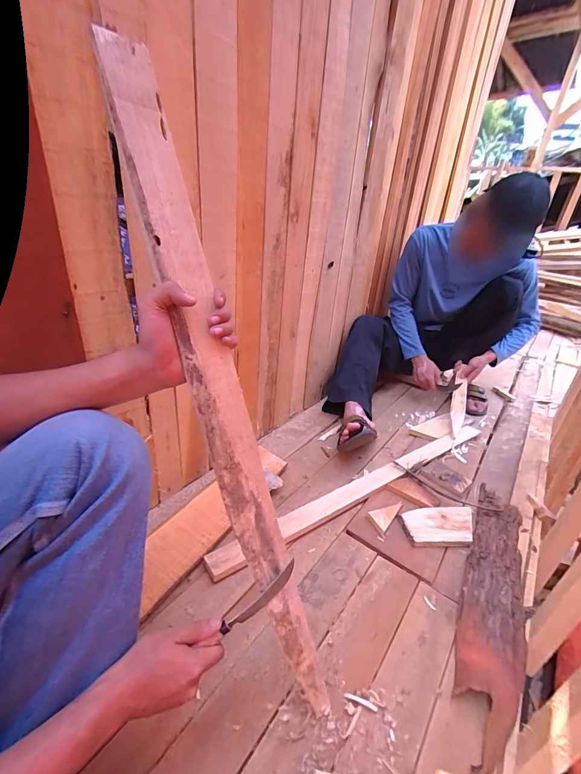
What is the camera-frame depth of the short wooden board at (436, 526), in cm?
78.1
